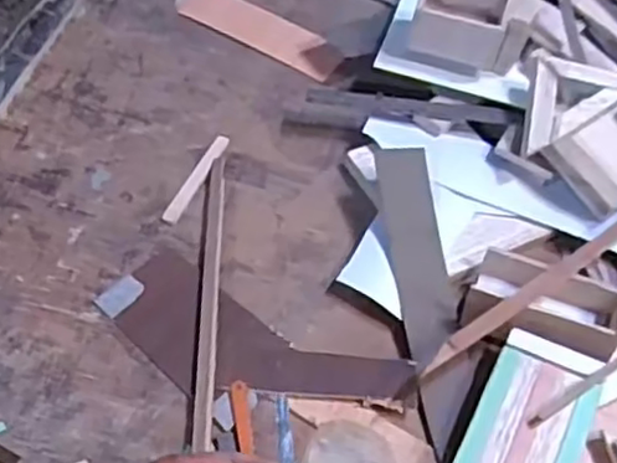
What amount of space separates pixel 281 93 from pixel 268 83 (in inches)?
0.75

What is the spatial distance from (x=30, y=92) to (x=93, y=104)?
6.9cm

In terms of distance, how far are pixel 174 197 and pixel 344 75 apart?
0.238m

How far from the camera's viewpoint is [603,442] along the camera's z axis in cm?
58.1

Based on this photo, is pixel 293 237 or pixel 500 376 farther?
pixel 293 237

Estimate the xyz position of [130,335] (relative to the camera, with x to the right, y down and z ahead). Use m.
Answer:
(-0.148, 0.087, 0.623)

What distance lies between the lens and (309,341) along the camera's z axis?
2.073ft

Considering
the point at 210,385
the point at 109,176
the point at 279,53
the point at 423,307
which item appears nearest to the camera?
the point at 210,385

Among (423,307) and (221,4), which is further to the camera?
(221,4)

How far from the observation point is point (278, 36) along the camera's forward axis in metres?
0.850

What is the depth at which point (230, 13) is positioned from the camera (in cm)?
87.3

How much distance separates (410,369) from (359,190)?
194 millimetres

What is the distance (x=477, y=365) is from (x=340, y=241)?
161mm

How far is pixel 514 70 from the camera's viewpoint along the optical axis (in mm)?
790

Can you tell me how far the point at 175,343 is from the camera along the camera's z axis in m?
0.622

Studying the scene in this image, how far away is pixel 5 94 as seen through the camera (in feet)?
2.559

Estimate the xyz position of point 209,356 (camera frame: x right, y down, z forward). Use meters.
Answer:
(-0.080, 0.101, 0.603)

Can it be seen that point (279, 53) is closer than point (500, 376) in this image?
No

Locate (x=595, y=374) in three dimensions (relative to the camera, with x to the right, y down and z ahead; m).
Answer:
(0.215, 0.108, 0.594)

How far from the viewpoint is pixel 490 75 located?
2.536 feet

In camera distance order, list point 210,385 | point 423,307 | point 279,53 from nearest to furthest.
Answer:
point 210,385 < point 423,307 < point 279,53

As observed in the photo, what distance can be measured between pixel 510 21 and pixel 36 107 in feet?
1.525

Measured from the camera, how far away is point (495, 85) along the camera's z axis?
77.3 centimetres
